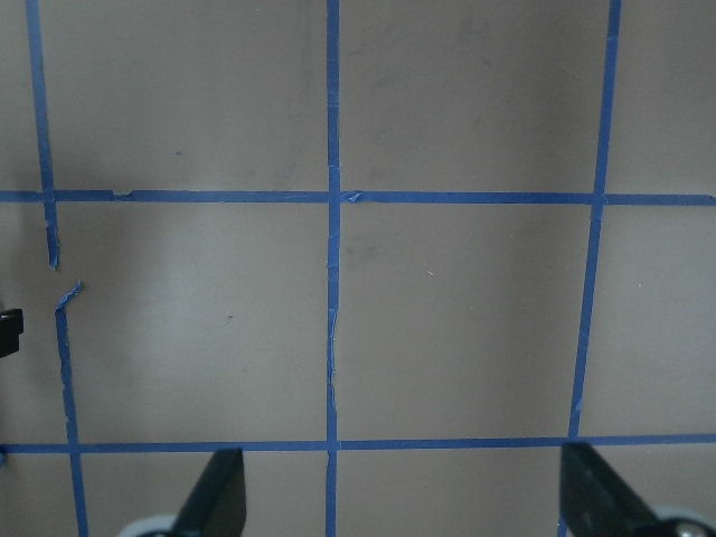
Camera distance of the point at (530,208), in inches? Digits only.
Answer:
18.3
Check whether the distance from the camera to the point at (289,162) is below 30 in.
Answer:
yes
What's the camera's distance to the point at (631,72), in inches? Digits only.
Answer:
17.6
